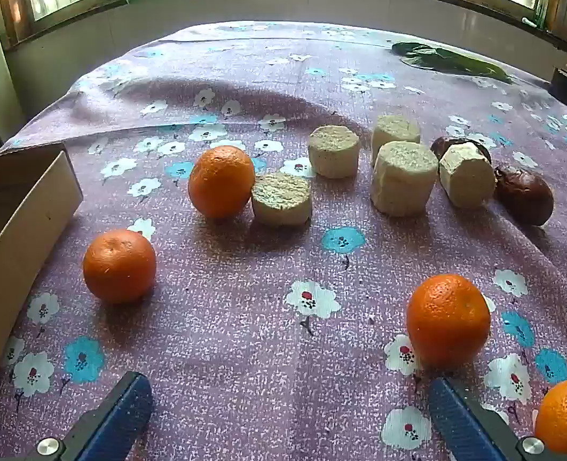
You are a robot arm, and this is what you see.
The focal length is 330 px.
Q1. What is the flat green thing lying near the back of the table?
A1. A leaf

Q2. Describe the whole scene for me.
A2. A table covered with a purple cloth with white and blue flowers holds several small orange fruits, some pale chunky pieces and a couple of dark brown round items. Part of an open box is at the left edge, and a green leaf lies toward the back. Two dark gripper fingers reach in from the bottom of the view.

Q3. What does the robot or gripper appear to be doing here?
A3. Probably picking up items from a table

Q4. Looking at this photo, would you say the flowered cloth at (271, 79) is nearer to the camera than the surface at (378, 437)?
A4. No

